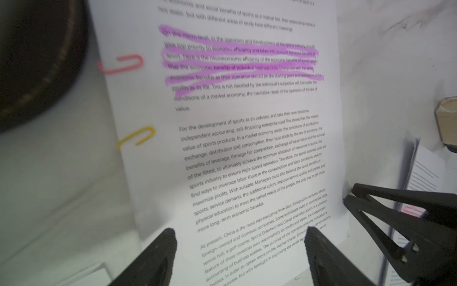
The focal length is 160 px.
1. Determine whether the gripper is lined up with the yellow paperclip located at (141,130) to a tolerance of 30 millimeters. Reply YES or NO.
NO
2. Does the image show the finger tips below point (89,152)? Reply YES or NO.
YES.
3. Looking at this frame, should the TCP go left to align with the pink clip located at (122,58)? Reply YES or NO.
YES
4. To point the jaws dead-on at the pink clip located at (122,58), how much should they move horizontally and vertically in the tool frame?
66 millimeters left / 88 millimeters up.
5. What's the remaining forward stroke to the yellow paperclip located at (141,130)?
30 millimeters.
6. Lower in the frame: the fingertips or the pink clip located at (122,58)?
The fingertips.
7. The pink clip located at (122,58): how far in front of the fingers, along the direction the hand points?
Approx. 41 millimeters.
